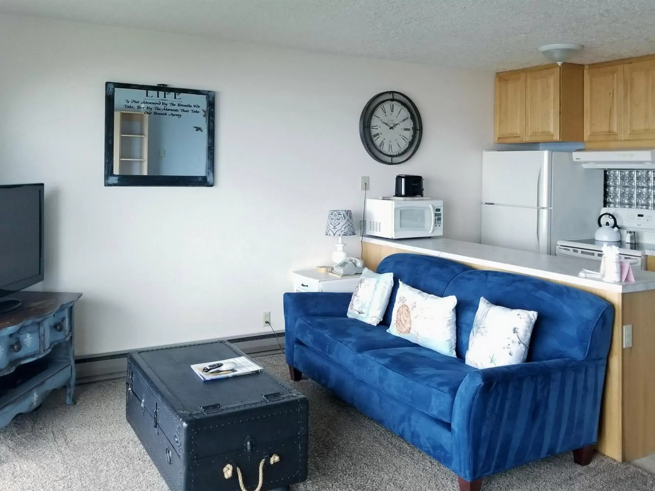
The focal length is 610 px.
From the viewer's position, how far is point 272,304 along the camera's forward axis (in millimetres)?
4692

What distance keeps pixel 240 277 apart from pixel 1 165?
1753 millimetres

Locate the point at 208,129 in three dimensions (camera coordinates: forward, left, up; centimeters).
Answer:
(429, 84, 83)

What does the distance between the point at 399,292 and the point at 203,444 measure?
64.1 inches

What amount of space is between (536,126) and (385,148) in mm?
1302

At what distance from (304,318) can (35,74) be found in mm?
2272

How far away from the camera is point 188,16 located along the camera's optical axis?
3.70 meters

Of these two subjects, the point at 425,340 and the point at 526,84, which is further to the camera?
the point at 526,84

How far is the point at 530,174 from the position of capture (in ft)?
16.8

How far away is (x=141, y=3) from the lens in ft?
11.3

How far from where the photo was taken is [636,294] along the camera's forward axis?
2907 millimetres

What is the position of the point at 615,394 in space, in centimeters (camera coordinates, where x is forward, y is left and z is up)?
(287, -135, -70)

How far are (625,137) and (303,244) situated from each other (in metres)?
2.64

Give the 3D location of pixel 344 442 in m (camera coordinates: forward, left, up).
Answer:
(3.11, -0.09, -1.01)

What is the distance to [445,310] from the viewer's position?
328 cm

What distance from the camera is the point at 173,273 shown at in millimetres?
4306

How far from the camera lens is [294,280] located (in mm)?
4727

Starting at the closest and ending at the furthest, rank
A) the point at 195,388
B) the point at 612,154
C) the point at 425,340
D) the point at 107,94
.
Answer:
the point at 195,388, the point at 425,340, the point at 107,94, the point at 612,154

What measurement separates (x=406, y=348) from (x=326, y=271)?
153 cm

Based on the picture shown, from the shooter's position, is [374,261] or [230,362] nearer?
[230,362]

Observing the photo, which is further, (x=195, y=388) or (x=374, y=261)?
(x=374, y=261)

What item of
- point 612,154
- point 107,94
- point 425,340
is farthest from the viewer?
point 612,154

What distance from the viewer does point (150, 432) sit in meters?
2.76
